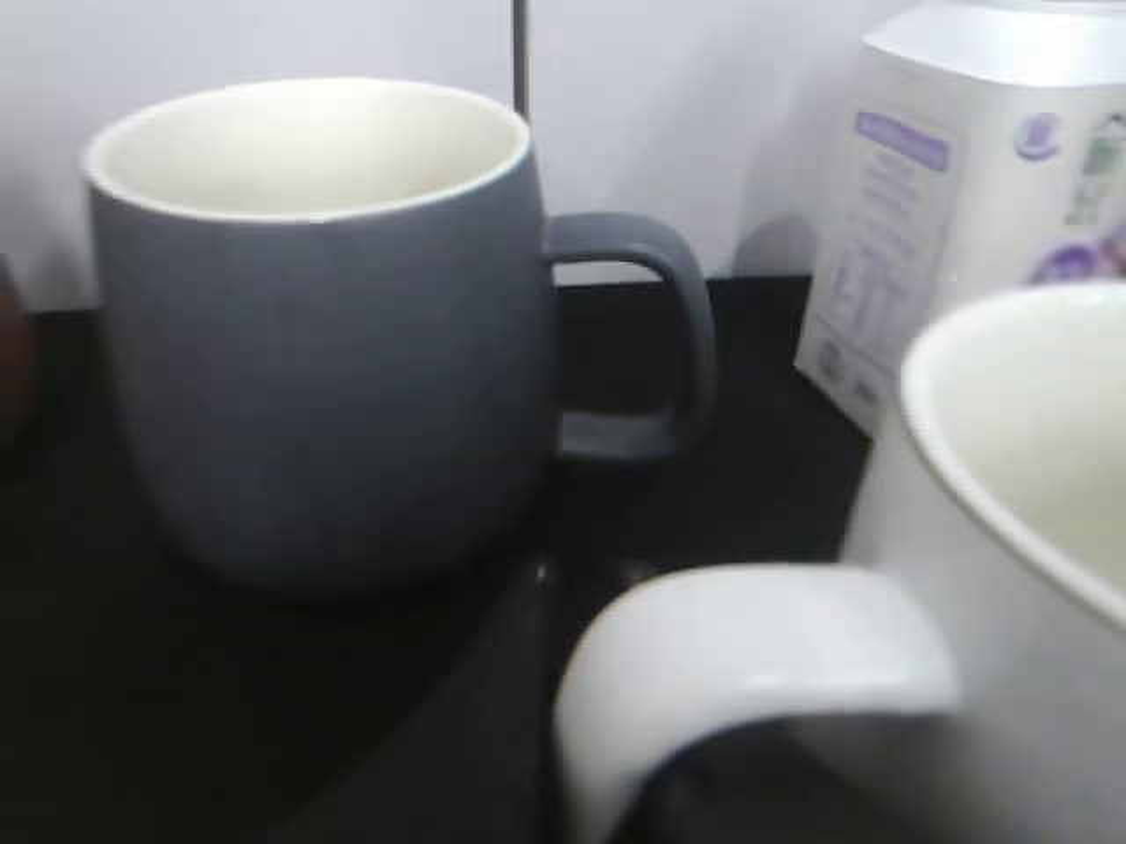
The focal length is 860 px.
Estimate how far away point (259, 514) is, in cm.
15.7
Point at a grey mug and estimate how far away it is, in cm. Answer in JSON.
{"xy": [315, 334], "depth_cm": 14.0}
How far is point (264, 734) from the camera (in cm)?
15.0
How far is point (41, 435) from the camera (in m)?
0.217
